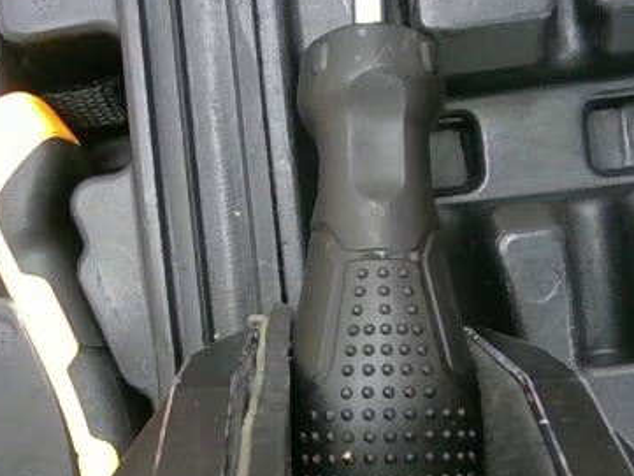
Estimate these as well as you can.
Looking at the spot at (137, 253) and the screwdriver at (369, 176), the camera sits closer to the screwdriver at (369, 176).
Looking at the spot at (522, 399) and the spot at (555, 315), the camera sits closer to the spot at (522, 399).
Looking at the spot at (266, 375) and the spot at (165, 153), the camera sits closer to the spot at (266, 375).
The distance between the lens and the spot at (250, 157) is 10.7 centimetres.
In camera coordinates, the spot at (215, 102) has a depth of 10.8 centimetres.
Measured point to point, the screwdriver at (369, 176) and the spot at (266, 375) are 2.7 centimetres apart.
